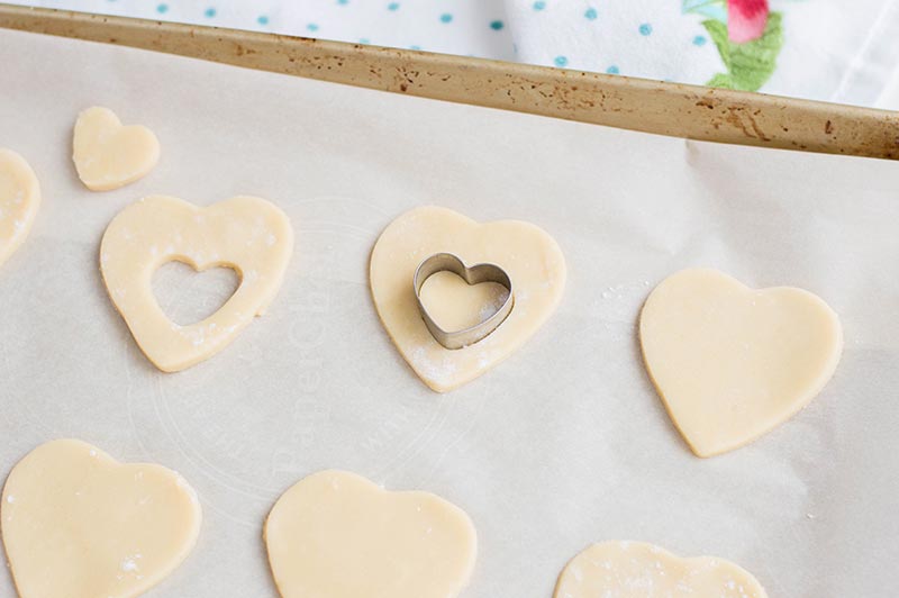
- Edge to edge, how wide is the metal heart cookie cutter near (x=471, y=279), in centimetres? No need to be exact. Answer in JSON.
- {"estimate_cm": 3}
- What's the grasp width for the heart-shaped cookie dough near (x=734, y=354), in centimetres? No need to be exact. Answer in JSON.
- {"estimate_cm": 6}
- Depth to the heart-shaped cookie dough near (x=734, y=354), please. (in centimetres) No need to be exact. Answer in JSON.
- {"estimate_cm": 50}
